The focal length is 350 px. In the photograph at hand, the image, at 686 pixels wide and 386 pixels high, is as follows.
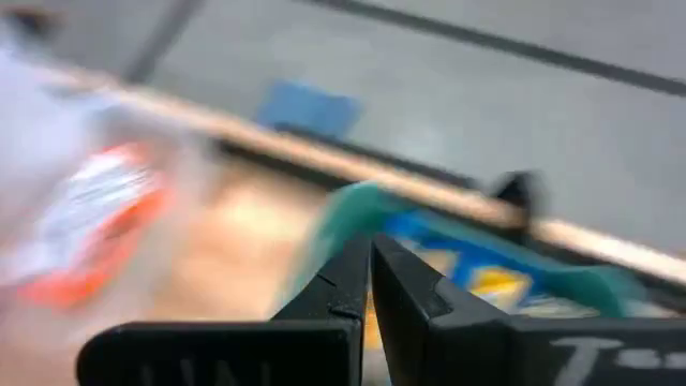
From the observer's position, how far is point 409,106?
49.20 inches

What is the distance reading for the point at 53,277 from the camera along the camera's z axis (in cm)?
25.2

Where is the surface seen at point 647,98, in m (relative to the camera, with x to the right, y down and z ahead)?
(1.082, -0.340, 1.221)

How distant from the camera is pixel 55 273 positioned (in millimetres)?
252

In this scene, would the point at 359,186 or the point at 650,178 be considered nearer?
the point at 359,186

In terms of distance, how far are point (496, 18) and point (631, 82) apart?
53.9cm

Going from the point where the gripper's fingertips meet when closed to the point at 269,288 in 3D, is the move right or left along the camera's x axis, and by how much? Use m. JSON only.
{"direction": "left", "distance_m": 0.072}

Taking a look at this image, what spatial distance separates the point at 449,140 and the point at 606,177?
20.19 inches

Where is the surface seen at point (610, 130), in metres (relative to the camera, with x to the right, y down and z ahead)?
(0.920, -0.220, 1.183)

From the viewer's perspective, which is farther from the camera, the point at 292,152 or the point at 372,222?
the point at 292,152

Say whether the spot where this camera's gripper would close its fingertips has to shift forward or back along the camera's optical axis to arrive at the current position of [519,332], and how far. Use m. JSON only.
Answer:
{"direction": "back", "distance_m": 0.075}

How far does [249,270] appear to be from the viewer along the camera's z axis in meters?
0.30

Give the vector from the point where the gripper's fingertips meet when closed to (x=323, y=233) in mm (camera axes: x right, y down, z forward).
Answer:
(-23, 7, 121)

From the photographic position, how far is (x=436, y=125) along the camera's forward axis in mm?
1220

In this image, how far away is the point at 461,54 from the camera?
1.32 metres

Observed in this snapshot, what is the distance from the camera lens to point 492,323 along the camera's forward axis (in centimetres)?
3.8

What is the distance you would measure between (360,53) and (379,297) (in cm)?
138.1

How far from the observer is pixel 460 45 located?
1.33 m

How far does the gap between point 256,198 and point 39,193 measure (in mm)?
187

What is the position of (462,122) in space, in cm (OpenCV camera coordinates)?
(42.0, -25.1, 121.8)

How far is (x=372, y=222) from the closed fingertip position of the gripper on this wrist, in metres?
0.14

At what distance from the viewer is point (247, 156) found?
1.094 ft

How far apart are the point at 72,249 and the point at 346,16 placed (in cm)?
140.1

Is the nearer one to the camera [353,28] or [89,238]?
[89,238]

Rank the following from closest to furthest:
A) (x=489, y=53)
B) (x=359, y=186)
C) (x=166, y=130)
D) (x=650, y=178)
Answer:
(x=359, y=186) < (x=166, y=130) < (x=650, y=178) < (x=489, y=53)

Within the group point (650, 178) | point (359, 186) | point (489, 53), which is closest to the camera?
point (359, 186)

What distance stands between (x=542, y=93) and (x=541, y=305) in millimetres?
1257
